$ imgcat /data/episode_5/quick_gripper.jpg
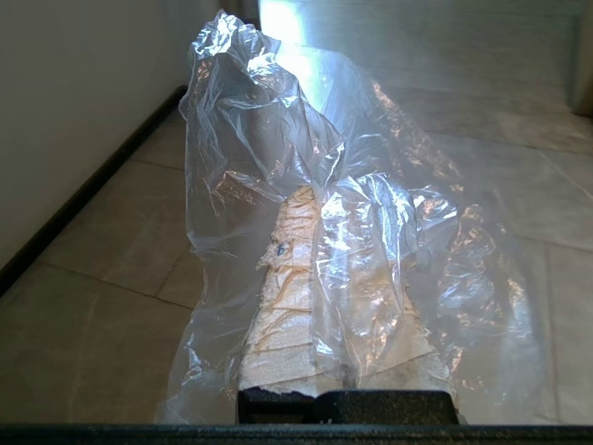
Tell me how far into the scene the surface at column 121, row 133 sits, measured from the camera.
1.22 metres
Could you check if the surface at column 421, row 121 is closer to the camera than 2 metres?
yes
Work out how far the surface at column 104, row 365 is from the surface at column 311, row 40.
1.53 metres
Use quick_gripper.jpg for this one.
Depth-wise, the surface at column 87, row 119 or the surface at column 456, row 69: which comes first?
the surface at column 87, row 119
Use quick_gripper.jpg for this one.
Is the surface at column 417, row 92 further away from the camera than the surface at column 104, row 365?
yes
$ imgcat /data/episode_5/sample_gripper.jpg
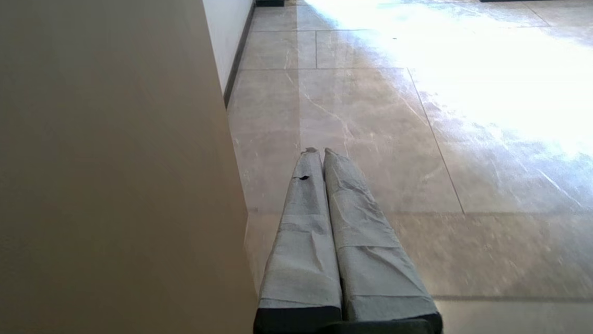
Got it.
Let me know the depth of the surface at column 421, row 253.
0.87 metres
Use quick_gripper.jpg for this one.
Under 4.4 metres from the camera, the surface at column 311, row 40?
yes
